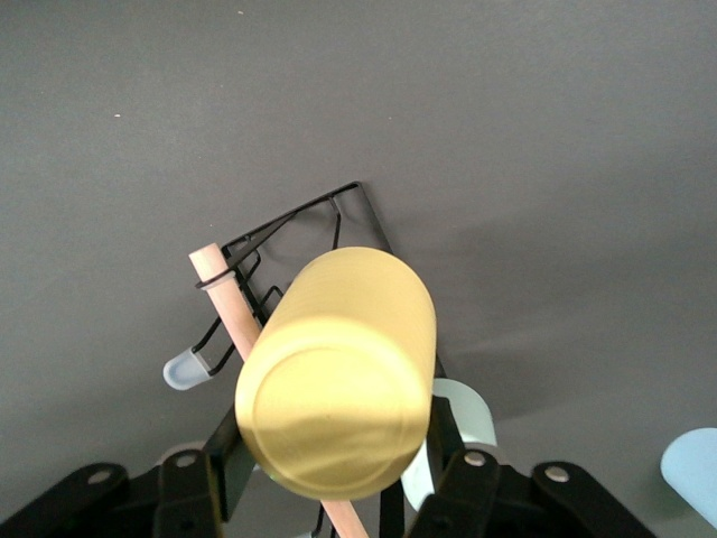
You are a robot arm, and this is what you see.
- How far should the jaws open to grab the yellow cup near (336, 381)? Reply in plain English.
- Best guess: 5.7 cm.
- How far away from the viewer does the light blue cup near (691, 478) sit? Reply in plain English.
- The depth is 38.8 cm.
